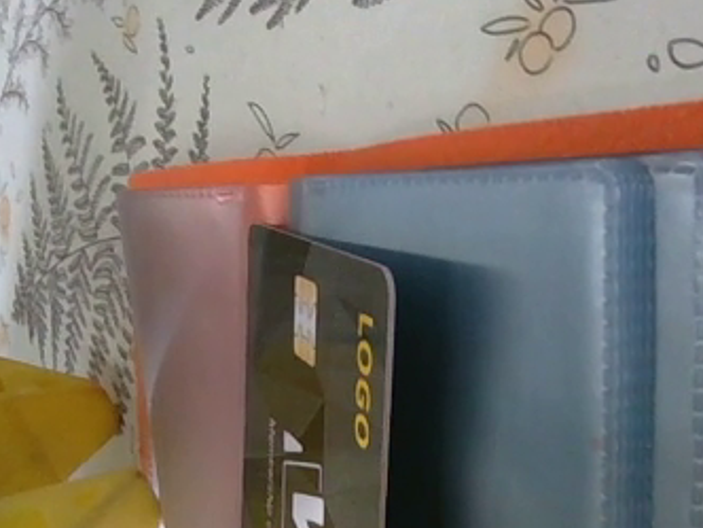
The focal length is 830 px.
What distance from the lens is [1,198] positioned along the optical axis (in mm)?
299

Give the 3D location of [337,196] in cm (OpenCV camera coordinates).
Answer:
(-0.2, -0.9, 10.9)

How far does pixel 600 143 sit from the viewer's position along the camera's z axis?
3.36 inches

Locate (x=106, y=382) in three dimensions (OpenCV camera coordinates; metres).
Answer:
(-0.063, 0.031, 0.215)

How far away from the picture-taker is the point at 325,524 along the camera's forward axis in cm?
10.3

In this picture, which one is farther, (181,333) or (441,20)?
(181,333)

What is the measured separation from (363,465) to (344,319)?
0.056 feet

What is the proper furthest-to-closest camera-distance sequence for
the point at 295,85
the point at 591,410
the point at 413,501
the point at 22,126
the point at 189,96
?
the point at 22,126 > the point at 189,96 > the point at 295,85 > the point at 413,501 > the point at 591,410

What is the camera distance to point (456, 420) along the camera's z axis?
3.60 inches

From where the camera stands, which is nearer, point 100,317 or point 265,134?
point 265,134

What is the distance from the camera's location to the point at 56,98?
247mm

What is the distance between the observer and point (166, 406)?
0.528ft

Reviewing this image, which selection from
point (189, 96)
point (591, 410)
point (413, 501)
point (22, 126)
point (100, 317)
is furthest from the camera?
point (22, 126)

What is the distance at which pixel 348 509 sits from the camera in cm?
9.8

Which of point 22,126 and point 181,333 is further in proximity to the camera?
point 22,126

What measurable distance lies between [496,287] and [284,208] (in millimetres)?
47

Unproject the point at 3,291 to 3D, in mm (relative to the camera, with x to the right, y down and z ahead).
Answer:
(-125, 10, 298)

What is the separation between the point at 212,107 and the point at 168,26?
2.9 cm

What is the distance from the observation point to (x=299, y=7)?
139mm

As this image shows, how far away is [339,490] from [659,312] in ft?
0.148

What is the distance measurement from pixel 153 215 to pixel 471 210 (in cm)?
8.9

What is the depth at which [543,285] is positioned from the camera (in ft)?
0.262

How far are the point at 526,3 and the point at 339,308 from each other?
43 mm
